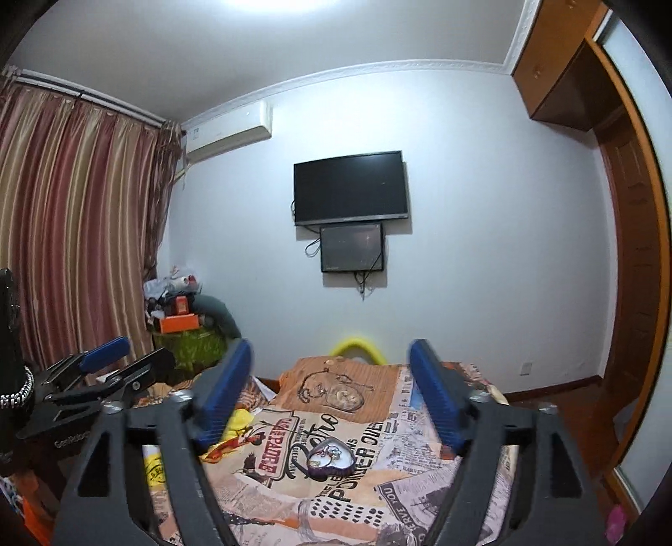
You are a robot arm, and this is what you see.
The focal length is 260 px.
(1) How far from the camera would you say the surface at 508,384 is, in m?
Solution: 1.39
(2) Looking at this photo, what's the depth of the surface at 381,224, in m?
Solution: 1.54
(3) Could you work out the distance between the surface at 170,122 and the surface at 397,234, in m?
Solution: 2.33
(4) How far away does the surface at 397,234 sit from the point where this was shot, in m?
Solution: 1.58
